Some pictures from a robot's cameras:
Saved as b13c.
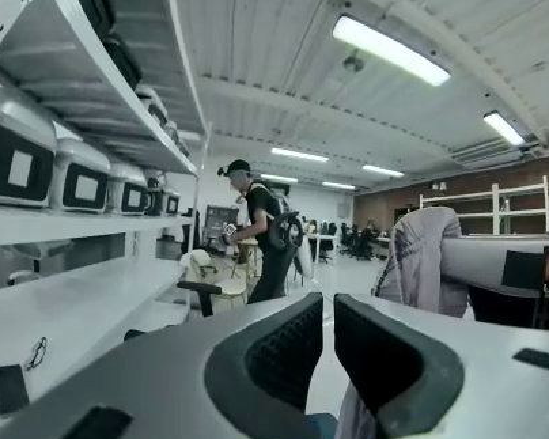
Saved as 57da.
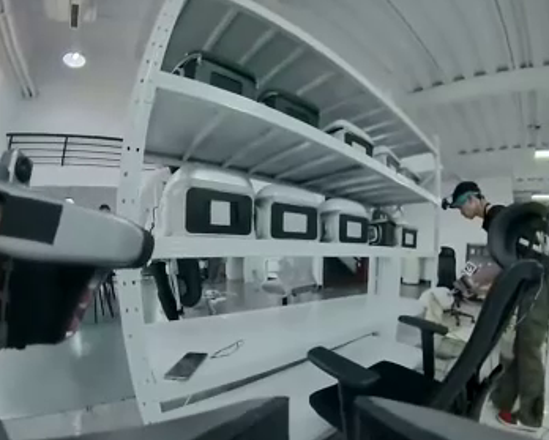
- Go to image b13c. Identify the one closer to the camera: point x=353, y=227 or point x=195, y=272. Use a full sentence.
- Comparing point x=353, y=227 with point x=195, y=272, the nearer to the camera is point x=195, y=272.
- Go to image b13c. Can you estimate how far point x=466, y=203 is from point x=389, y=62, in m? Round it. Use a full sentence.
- The distance separating point x=389, y=62 and point x=466, y=203 is roughly 3.6m.
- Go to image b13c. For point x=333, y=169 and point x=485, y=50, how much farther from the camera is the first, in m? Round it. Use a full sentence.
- The depth gap between point x=485, y=50 and the farther point x=333, y=169 is 3.5m.
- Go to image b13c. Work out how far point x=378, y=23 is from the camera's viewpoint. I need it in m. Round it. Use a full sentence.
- Measured from the camera, point x=378, y=23 is 1.0m away.
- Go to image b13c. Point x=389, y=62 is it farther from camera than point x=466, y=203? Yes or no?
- no
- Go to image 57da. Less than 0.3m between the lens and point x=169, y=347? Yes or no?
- no
